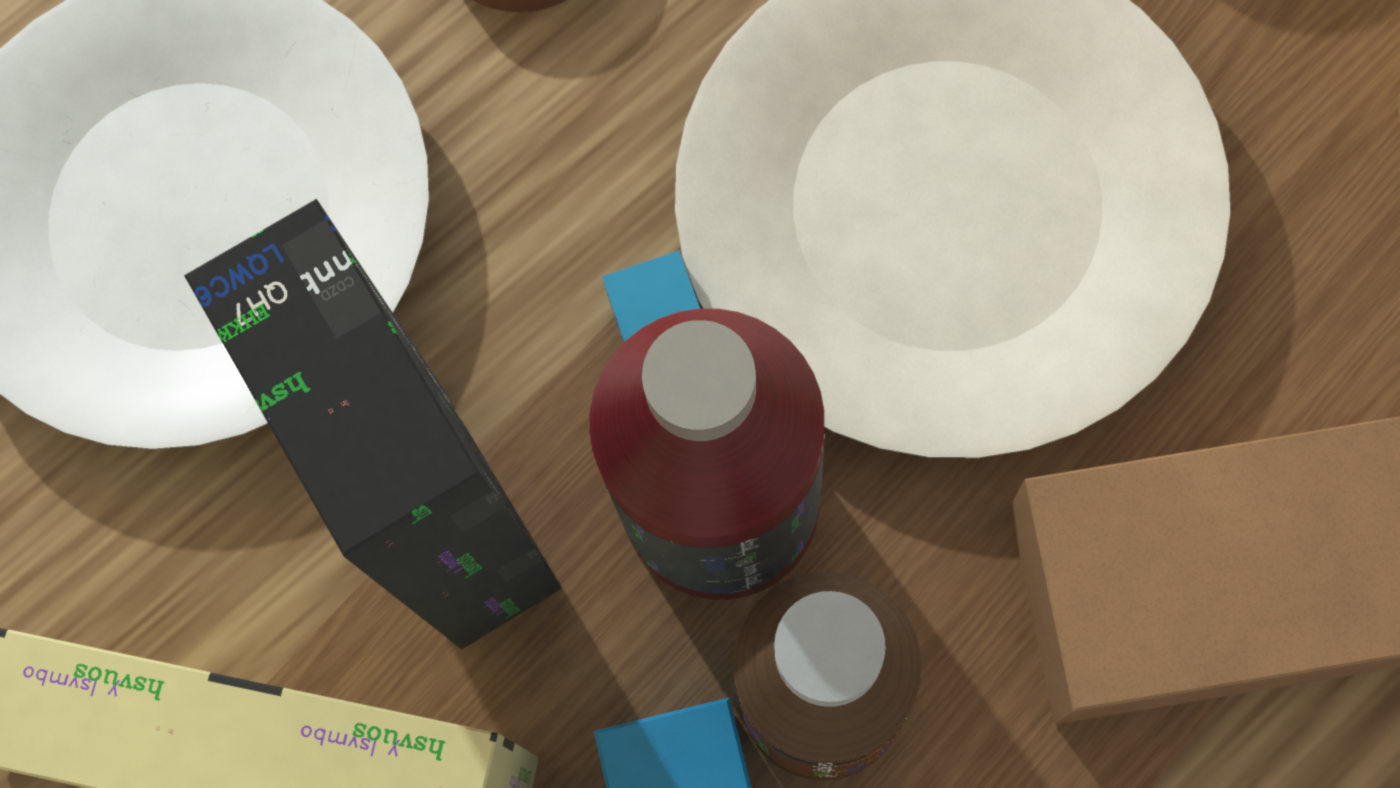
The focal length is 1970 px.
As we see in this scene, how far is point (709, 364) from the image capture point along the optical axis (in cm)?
52.1

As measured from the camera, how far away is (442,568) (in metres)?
0.561

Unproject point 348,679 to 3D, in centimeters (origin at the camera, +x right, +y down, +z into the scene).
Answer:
(-12.0, 9.8, 67.3)

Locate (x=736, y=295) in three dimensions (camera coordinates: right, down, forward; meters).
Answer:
(0.013, -0.034, 0.685)

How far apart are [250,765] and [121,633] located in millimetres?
134

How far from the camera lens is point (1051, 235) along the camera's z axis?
2.288 ft

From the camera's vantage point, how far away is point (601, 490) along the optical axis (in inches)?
26.99

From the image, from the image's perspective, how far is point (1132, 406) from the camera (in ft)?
2.246

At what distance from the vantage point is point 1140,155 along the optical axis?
697mm

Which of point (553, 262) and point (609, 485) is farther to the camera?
point (553, 262)

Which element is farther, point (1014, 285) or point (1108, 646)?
point (1014, 285)

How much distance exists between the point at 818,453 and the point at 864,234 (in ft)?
0.514

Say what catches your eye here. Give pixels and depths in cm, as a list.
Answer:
- bottle [711, 450]: 53.7 cm
- plate [172, 186]: 71.9 cm

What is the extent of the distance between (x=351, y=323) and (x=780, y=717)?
16.5 centimetres

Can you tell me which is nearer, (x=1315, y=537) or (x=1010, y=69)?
(x=1315, y=537)

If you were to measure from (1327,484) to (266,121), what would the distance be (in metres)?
0.394

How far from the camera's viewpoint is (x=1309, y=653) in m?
0.614

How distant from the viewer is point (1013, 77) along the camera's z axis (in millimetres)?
713
